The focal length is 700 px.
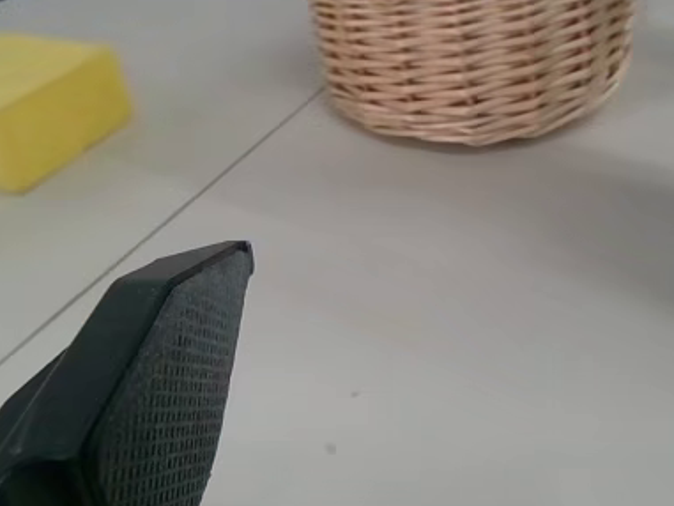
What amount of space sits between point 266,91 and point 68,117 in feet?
0.435

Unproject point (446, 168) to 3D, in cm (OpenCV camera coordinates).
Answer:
(6.3, -4.8, 39.2)

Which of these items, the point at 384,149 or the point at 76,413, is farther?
the point at 384,149

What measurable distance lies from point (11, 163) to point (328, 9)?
200 mm

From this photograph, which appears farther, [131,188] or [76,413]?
[131,188]

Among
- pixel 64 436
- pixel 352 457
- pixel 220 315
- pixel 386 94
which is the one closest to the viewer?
pixel 64 436

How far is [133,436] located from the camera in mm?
69

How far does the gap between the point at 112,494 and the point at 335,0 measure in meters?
0.355

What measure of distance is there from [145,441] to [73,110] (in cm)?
41.5

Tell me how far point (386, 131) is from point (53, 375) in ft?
1.177

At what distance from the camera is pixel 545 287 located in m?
0.305

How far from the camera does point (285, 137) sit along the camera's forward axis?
0.442 metres

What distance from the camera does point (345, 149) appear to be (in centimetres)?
42.1

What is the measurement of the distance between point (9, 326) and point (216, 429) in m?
0.276

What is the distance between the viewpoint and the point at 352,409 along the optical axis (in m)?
0.264

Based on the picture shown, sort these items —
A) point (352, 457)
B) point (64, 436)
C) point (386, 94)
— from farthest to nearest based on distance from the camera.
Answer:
point (386, 94)
point (352, 457)
point (64, 436)

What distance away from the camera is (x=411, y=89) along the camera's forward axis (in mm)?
380

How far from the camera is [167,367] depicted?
2.99 inches

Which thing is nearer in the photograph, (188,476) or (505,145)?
(188,476)

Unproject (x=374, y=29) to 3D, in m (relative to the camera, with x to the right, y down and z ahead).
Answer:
(0.020, -0.121, 0.372)

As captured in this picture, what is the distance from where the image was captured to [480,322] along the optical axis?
293 mm

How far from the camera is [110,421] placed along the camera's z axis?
6.5 cm

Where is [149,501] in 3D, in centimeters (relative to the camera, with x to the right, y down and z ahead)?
(-1.8, 2.4, 7.2)
